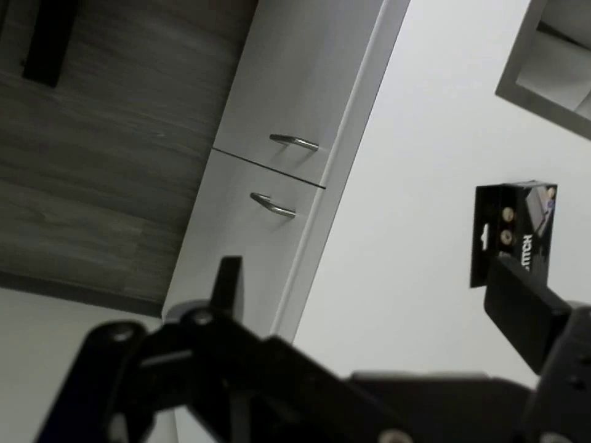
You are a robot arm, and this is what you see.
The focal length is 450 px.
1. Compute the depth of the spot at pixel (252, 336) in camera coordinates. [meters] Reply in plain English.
The camera is separated from the spot at pixel (252, 336) by 0.102 m.
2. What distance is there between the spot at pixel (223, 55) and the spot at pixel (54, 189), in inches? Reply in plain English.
The spot at pixel (223, 55) and the spot at pixel (54, 189) are 25.0 in apart.
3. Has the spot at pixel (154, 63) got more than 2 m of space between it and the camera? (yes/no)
no
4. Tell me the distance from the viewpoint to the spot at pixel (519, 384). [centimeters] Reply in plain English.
The spot at pixel (519, 384) sits 9.8 cm from the camera.
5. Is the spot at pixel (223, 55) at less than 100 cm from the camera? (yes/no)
no
